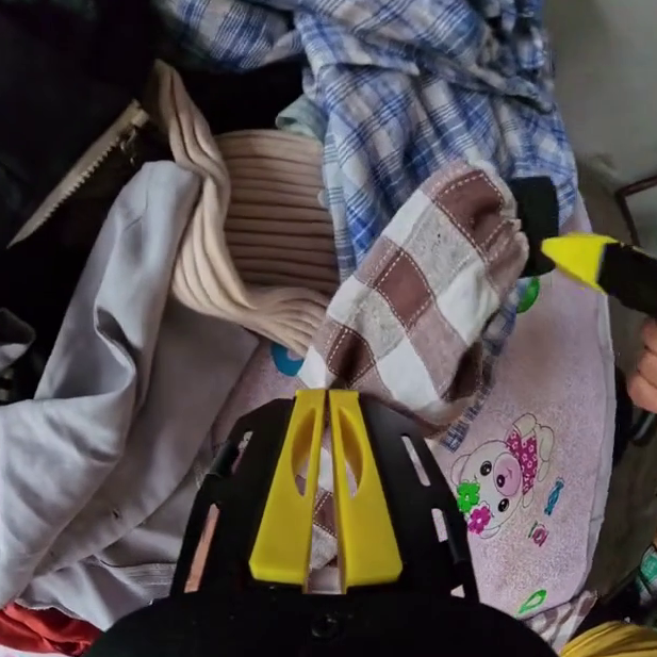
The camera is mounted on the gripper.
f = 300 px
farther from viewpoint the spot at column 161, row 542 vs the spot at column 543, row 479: The spot at column 543, row 479.
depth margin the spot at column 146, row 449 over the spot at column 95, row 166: 5.1 centimetres.
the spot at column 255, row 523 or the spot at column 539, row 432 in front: The spot at column 255, row 523.
